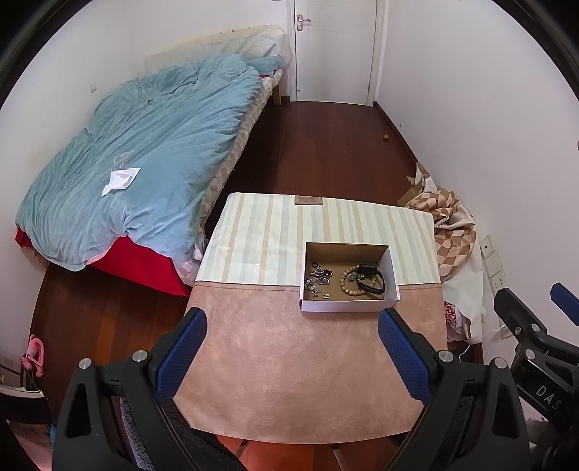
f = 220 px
Operator: what is distance of the point at (115, 274) to the camera
Use cm. Answer in a sentence.
Robot: The camera is 71.6 centimetres from the point at (115, 274).
Operator: Find the distance between the point at (350, 186) and the point at (425, 194). Use cm. Tell me briefly.
Robot: About 50.0 centimetres apart.
Operator: Can you tell if the point at (377, 346) is closer to the camera than the point at (237, 142)? (Y/N)
Robot: Y
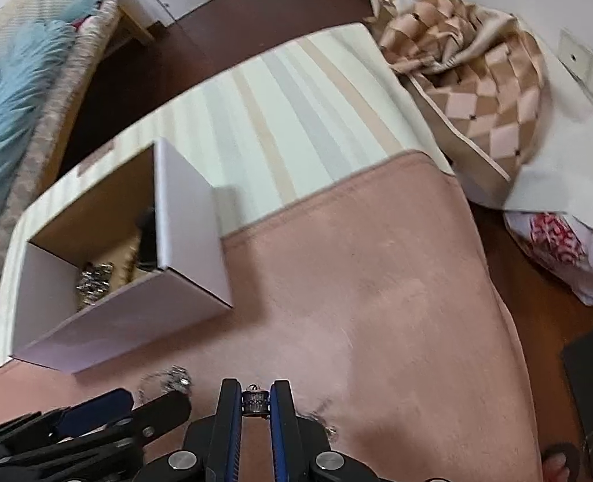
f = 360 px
Operator: what is distance of the point at (516, 207) to the camera
Use cm. Answer in a sentence.
Robot: The camera is 52.5 centimetres from the point at (516, 207).
Operator: Find the distance between the point at (91, 135) and the point at (414, 240). Use cm. Tell me briefly.
Robot: About 179.6 centimetres apart.
Operator: Can you tell if the point at (191, 108) is closer to the camera than the point at (54, 47)? (Y/N)
Robot: Y
